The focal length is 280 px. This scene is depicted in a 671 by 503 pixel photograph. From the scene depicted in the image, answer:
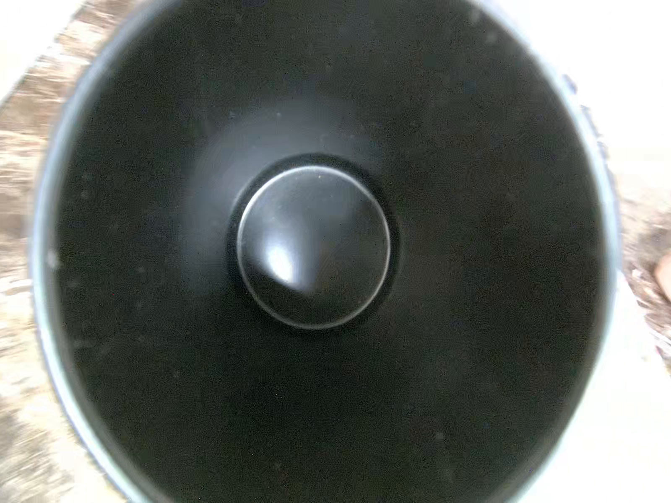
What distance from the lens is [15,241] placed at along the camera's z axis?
204 millimetres

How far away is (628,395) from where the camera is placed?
0.290 meters

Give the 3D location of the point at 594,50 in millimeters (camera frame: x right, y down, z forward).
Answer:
(381, -278, 451)

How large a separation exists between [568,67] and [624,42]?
0.199 ft

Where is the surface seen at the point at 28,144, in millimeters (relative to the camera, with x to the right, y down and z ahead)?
(-280, -91, 232)

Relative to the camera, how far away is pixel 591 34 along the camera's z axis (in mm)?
434

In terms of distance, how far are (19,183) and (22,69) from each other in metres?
0.132

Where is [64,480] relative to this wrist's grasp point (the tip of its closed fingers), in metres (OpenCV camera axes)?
(-0.165, 0.087, 0.072)

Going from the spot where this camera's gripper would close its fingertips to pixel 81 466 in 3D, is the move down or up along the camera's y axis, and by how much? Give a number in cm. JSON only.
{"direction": "down", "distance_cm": 8.1}

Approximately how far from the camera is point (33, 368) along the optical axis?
0.590 ft

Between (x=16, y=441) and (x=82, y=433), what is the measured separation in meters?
0.228

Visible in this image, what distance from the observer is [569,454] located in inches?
10.00

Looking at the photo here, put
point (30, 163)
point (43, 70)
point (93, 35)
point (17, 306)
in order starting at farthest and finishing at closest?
point (93, 35)
point (43, 70)
point (30, 163)
point (17, 306)

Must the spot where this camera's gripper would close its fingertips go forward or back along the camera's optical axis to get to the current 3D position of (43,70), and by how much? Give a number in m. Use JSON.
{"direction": "forward", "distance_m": 0.168}

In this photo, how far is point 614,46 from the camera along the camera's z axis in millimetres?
445

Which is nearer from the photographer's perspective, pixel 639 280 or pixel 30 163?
pixel 30 163

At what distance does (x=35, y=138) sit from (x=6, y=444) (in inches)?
9.27

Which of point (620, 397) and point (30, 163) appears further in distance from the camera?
point (620, 397)

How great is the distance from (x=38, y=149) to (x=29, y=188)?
0.130 ft

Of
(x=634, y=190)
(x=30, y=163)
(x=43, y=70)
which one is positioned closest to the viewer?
(x=30, y=163)

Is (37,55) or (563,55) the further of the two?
(563,55)

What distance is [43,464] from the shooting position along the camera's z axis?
0.542 feet

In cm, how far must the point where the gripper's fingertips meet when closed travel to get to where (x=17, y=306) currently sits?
24.8

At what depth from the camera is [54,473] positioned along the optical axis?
0.542 feet

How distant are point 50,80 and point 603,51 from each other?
716mm

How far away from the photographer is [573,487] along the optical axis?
245 millimetres

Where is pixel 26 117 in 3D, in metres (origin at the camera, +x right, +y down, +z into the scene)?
(-0.292, -0.119, 0.241)
